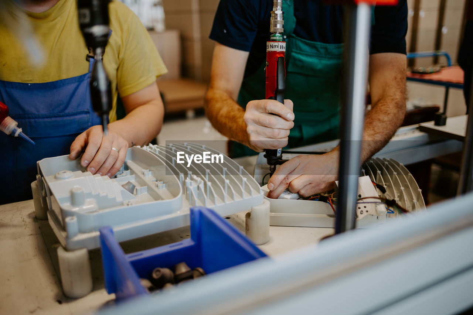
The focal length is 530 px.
Determine whether the metal pole at pixel <351, 112> is positioned at a distance of less than 50 cm from the camera. (Y/N) Answer: N
How far would I have to move to get from the metal pole at pixel <351, 112> to the blue plastic bin at pixel <192, 250> in a straight line, in cm? Reply in plain English. Answer: Approximately 38.3 cm.
Looking at this photo, what's the depth of the blue plastic bin at pixel <192, 250>, in cm? Reply in plain English. Answer: Roughly 90.9 cm from the viewpoint.
